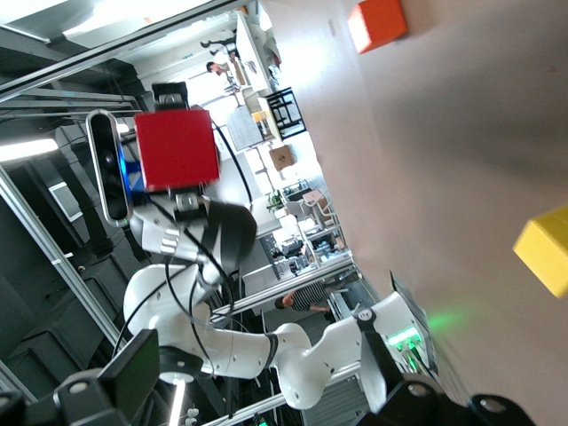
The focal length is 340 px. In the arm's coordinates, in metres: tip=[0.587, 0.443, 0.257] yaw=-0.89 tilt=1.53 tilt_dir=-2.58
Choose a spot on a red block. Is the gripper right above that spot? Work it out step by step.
Red block: pixel (176, 141)
Where the gripper would land: right of the picture
Offset right in the picture ≈ -0.149 m
Offset up in the picture ≈ -0.142 m
Picture right, in the arm's axes = (cos(yaw), sin(yaw)) = (cos(-0.89), sin(-0.89)) = (0.629, -0.777)
Picture up, in the arm's axes = (-sin(yaw), cos(yaw)) = (0.777, 0.629)
Move = offset right * picture right + offset up * picture up = -0.149 * (0.629, -0.777) + (-0.142) * (0.777, 0.629) = (-0.204, 0.026) m
New position = tip + move = (0.587, 0.443) + (-0.204, 0.026) = (0.383, 0.469) m
Length of the move = sqrt((-0.204)^2 + 0.026^2) = 0.206 m
Lined up (within 0.02 m)? 0.206 >= 0.02, so no
